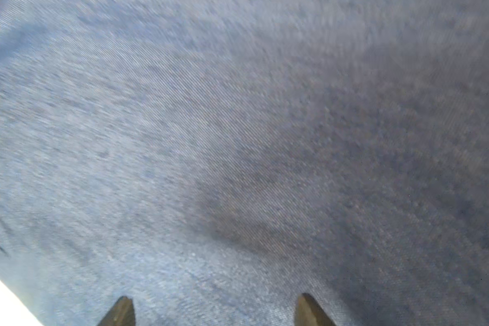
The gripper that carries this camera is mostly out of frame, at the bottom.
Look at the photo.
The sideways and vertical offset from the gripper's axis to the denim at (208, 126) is 0.004 metres left and 0.044 metres up.
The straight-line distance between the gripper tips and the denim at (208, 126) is 0.069 metres.
